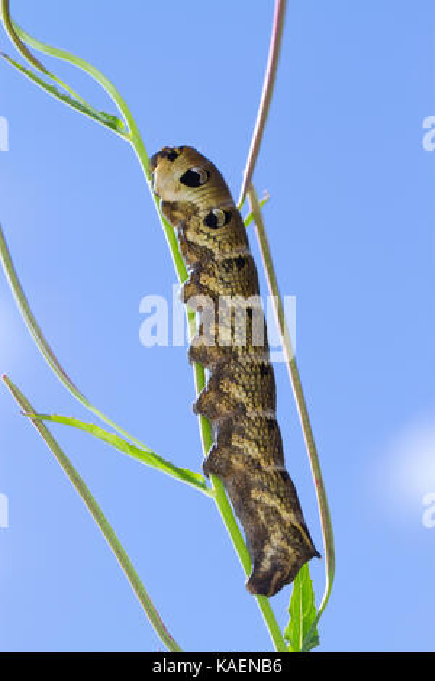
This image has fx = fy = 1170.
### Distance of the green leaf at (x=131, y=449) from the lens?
Estimated at 19.2 centimetres.

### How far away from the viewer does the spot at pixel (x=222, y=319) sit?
Roughly 20.7 centimetres from the viewpoint.

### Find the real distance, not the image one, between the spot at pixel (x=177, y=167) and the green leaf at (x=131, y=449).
~5.1 centimetres

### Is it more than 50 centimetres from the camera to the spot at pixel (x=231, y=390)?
no

